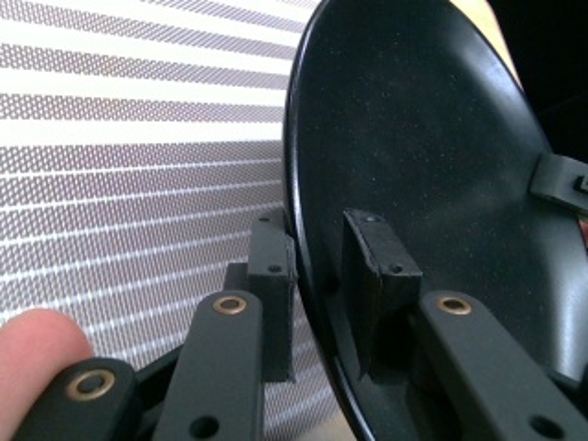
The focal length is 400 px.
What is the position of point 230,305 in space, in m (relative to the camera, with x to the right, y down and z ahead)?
(-0.011, 0.015, 0.072)

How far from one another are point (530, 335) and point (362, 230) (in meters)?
0.14

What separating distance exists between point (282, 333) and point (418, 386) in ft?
0.09

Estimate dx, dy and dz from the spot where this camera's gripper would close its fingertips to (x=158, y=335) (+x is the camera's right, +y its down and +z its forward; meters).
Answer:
(-0.063, 0.041, 0.052)

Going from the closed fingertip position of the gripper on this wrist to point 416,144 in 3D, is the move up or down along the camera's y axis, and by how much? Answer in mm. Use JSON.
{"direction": "up", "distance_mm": 43}

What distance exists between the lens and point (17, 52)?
16.1cm

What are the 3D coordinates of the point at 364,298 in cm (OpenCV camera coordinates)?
(1.5, 1.6, 8.4)

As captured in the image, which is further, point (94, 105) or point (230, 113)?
point (230, 113)

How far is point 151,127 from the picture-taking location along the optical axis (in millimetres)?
189

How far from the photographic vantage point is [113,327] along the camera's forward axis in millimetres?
156

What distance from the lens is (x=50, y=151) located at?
158 millimetres

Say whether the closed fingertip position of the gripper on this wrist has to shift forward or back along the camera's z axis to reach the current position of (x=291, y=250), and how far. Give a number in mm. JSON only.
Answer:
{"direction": "back", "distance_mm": 25}

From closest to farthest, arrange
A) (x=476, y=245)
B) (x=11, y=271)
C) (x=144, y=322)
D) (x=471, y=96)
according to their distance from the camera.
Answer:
(x=11, y=271) → (x=144, y=322) → (x=476, y=245) → (x=471, y=96)

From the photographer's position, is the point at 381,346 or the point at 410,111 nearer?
the point at 381,346

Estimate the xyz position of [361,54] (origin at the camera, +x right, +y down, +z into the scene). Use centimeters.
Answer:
(2.9, -7.1, 17.1)

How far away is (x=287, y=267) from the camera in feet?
0.26

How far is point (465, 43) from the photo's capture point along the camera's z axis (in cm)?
21.0

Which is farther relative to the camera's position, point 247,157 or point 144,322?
point 247,157

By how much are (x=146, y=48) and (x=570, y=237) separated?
24.1 cm

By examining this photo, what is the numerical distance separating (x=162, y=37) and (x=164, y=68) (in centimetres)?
1.9

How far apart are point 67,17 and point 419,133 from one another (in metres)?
0.17

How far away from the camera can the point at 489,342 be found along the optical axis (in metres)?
0.06

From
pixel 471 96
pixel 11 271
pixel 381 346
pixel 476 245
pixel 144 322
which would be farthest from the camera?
pixel 471 96

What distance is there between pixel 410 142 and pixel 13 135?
16.7cm

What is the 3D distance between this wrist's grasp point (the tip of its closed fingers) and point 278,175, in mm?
121

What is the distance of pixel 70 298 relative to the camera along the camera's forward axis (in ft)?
0.49

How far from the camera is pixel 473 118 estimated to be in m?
0.21
